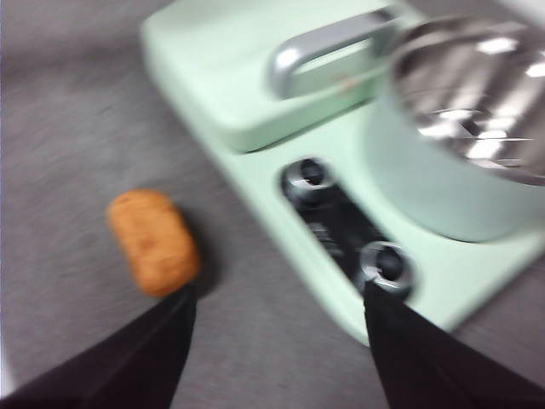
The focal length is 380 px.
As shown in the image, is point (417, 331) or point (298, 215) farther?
point (298, 215)

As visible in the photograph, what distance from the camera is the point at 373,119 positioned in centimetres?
29.8

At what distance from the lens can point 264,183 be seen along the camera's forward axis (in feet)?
0.997

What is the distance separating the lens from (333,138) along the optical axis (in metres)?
0.337

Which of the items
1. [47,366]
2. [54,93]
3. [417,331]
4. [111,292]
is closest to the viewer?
[417,331]

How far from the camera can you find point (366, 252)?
0.262 metres

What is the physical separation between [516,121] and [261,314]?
10.32 inches

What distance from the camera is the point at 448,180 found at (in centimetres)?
24.9

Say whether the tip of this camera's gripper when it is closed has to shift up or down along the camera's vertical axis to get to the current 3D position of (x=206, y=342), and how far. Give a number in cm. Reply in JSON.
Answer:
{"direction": "down", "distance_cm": 7.5}

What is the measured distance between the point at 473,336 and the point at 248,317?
18.4 centimetres

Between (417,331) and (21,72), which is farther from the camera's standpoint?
(21,72)

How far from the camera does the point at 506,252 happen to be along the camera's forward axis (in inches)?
11.55

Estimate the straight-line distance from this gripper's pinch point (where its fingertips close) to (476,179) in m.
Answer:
0.171

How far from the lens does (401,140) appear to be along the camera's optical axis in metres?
0.262

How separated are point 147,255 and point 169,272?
0.064 ft

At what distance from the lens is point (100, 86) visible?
0.419 m

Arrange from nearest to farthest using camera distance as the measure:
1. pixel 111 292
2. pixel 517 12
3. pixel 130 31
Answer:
pixel 111 292 → pixel 130 31 → pixel 517 12

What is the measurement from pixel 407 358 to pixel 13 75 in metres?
0.486

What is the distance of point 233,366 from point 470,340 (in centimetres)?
19.0

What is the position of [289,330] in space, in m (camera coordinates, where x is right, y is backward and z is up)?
(0.008, -0.300, -0.099)

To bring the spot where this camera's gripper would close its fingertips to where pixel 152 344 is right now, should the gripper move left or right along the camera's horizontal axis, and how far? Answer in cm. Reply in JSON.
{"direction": "left", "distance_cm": 3.0}

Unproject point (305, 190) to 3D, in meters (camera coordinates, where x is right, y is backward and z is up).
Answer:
(0.019, -0.285, 0.010)

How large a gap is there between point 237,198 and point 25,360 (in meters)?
0.202

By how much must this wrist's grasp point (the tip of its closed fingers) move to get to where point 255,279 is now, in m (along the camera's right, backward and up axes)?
(-0.021, -0.196, -0.034)

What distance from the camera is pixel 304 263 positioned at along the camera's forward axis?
0.275 meters

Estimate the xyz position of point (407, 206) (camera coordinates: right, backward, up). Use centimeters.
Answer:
(9.7, -29.2, -0.3)

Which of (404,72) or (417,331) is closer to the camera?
(417,331)
